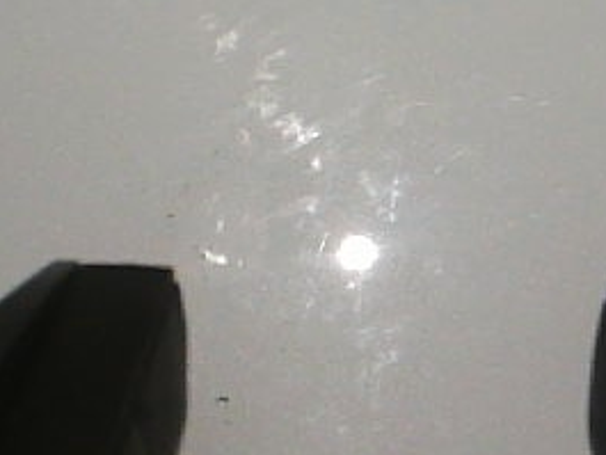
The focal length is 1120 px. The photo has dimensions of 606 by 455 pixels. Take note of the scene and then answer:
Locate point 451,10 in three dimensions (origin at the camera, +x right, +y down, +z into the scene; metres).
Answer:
(0.057, -0.084, 0.427)

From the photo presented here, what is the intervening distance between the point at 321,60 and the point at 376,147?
0.151ft

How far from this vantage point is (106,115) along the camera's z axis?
0.42m

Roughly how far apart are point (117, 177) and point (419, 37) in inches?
4.85

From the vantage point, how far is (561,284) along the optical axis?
0.36 meters

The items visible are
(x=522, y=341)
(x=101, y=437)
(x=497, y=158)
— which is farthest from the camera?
(x=497, y=158)

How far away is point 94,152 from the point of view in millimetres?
410

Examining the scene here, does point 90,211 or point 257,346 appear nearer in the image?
point 257,346

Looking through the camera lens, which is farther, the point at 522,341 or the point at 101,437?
the point at 522,341

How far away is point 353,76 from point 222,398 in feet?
0.43

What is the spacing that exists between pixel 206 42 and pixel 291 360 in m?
0.14

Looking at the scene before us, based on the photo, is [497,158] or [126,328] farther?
[497,158]

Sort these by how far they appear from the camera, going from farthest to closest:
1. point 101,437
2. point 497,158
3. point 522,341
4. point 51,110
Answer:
1. point 51,110
2. point 497,158
3. point 522,341
4. point 101,437

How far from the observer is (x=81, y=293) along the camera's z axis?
112 millimetres

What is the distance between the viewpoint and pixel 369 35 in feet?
1.39

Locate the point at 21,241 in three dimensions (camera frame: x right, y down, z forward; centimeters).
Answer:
(-9.5, 0.4, 39.4)

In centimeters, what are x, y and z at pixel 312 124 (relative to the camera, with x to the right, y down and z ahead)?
(0.3, -3.7, 40.6)

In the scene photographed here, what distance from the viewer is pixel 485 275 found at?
0.37 metres

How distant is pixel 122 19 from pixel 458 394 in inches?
7.96

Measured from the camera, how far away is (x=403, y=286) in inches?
14.47

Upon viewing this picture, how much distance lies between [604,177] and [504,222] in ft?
0.13

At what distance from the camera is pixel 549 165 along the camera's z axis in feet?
1.26

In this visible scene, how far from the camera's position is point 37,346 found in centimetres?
10.4
